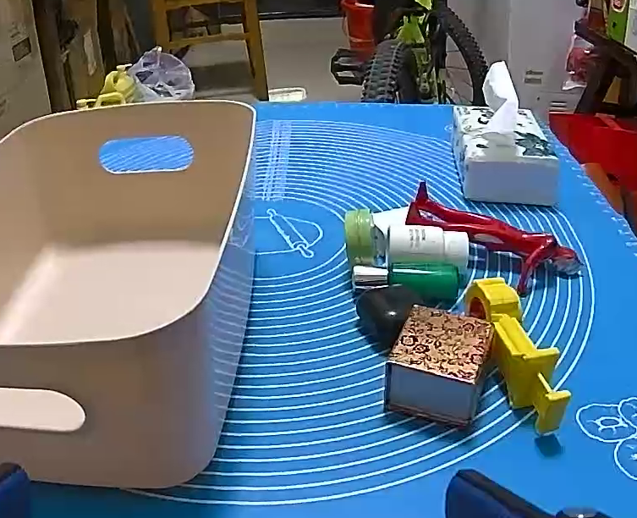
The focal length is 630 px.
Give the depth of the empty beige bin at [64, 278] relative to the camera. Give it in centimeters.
The empty beige bin at [64, 278] lies at roughly 49.3 cm from the camera.
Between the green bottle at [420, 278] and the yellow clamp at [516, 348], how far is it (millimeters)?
From the yellow clamp at [516, 348] to the green bottle at [420, 278] it is 107 mm.
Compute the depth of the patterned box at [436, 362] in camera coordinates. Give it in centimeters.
In camera coordinates, the patterned box at [436, 362] has a depth of 35.0 cm.
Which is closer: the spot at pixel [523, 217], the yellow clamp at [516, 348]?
Between the spot at pixel [523, 217] and the yellow clamp at [516, 348], the one that comes first in depth is the yellow clamp at [516, 348].
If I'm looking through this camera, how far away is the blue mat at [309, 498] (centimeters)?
From the lens, the blue mat at [309, 498] is about 31.5 cm away.
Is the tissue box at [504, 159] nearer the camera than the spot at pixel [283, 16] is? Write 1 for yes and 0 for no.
1
